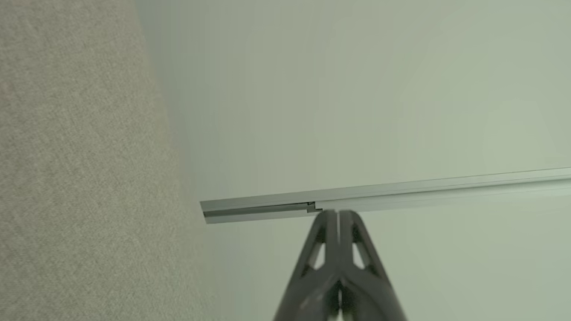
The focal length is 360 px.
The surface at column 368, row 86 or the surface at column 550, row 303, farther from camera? Farther: the surface at column 550, row 303
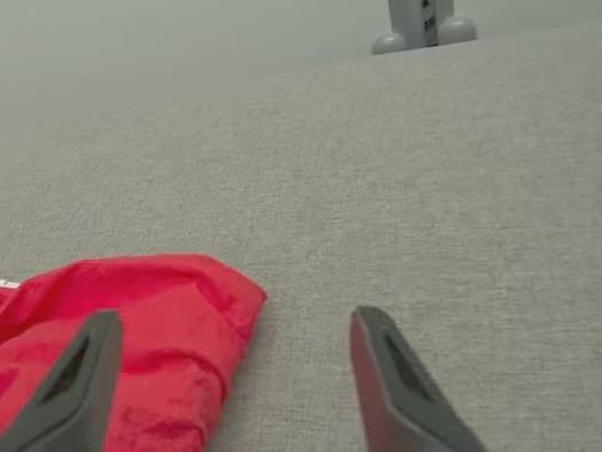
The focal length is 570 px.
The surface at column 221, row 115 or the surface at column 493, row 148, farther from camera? Farther: the surface at column 221, row 115
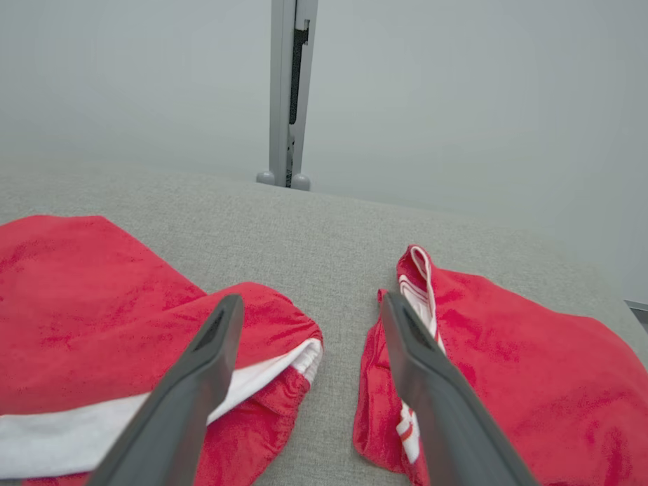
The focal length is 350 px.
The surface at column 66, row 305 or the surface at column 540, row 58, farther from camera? Farther: the surface at column 540, row 58
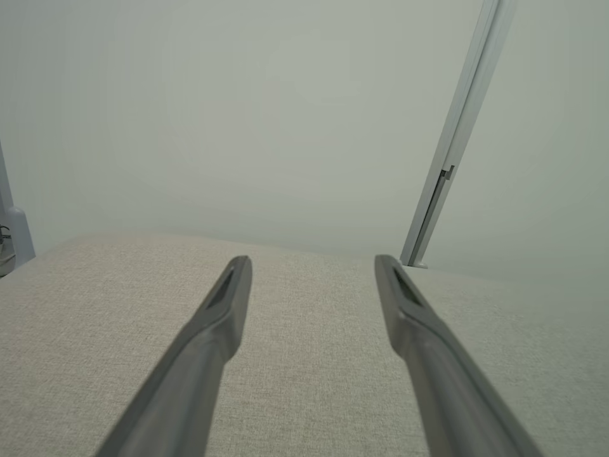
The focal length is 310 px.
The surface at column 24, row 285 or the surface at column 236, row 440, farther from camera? Farther: the surface at column 24, row 285
